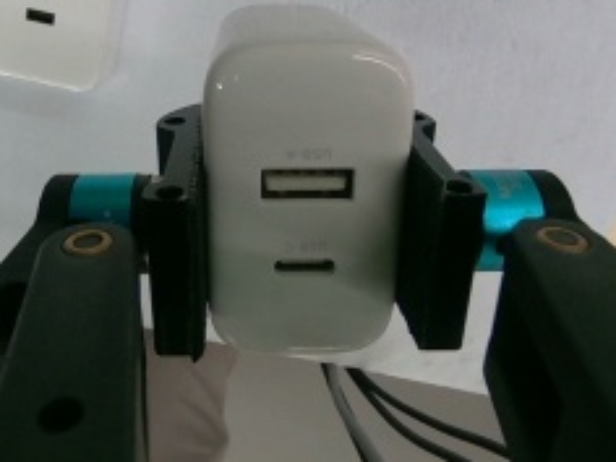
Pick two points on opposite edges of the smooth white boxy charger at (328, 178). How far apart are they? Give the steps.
Physical size ≈ 3.2 cm
Edges: (207, 178), (403, 178)
Apparent size = 403 - 207 = 196 px
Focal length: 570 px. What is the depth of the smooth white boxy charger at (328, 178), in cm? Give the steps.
Depth = focal length × physical size / apparent size = 570 × 3.2 / 196 = 9.3 cm
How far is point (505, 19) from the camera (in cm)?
27.3
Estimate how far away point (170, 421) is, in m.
0.46
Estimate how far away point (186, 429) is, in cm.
46.8
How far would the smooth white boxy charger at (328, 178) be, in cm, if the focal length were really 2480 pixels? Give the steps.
Depth = focal length × physical size / apparent size = 2480 × 3.2 / 196 = 40.5 cm
